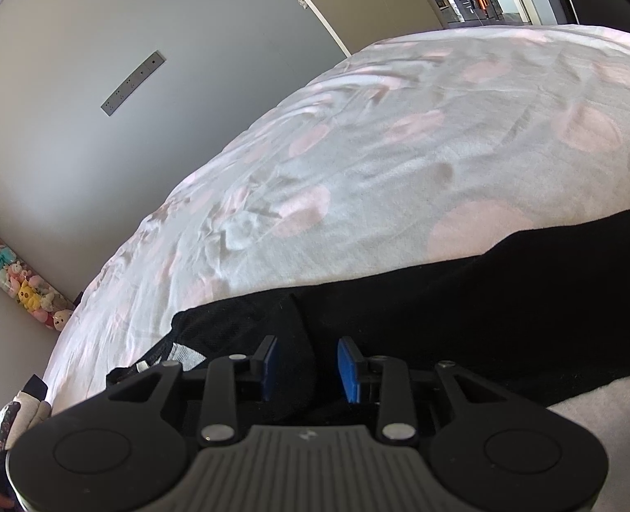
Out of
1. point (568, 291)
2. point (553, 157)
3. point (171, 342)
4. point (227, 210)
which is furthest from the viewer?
point (227, 210)

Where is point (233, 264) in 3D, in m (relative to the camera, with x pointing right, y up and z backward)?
(-0.086, -0.009, -0.320)

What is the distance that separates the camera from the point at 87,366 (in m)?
0.436

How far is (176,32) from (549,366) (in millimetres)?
1802

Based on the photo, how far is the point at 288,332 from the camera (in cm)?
19.1

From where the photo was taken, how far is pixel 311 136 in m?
0.441

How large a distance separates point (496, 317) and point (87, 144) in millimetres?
1900

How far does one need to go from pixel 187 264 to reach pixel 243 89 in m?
1.347

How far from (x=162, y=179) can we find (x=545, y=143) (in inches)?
67.44

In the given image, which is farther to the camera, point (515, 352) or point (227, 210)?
point (227, 210)

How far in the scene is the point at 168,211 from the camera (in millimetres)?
759

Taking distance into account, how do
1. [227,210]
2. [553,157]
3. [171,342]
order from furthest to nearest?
[227,210], [171,342], [553,157]

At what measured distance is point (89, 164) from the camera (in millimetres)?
1347

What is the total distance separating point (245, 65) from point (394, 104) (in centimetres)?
134.6

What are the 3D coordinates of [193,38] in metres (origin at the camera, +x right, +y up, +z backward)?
(-0.612, 1.126, -1.208)

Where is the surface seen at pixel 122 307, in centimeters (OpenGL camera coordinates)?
(-35.8, -9.2, -49.3)

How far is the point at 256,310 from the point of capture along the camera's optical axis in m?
0.234

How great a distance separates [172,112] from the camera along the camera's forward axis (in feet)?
4.515

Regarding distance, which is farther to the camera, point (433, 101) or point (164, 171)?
point (164, 171)

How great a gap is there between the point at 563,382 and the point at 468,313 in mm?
62

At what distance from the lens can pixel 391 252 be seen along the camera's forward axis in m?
0.202

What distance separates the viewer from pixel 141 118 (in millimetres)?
1340
